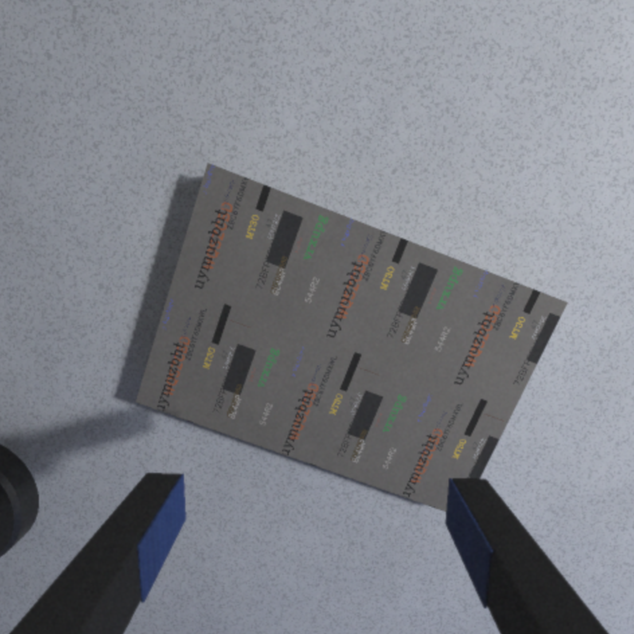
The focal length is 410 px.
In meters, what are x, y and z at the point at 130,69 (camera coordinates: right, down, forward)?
(-0.107, -0.142, 0.244)

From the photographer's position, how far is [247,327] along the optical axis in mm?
241

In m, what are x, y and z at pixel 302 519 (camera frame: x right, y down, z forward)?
(-0.010, 0.144, 0.290)

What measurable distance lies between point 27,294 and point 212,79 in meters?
0.177

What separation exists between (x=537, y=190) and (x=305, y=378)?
0.586 ft

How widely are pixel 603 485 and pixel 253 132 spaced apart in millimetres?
326

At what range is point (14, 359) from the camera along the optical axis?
0.905ft

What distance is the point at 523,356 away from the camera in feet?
0.786

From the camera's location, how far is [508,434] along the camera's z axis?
275mm

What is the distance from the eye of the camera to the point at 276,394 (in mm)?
248

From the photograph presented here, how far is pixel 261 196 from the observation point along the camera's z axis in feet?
0.751

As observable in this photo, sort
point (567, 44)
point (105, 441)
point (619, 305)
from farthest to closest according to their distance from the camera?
1. point (105, 441)
2. point (619, 305)
3. point (567, 44)

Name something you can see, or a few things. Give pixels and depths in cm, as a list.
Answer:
- book (341, 341): 24.1 cm

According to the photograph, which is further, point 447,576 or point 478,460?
point 447,576

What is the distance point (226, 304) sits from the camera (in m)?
0.240

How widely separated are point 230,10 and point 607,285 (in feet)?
0.905

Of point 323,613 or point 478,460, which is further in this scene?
point 323,613

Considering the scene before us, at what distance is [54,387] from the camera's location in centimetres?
27.8
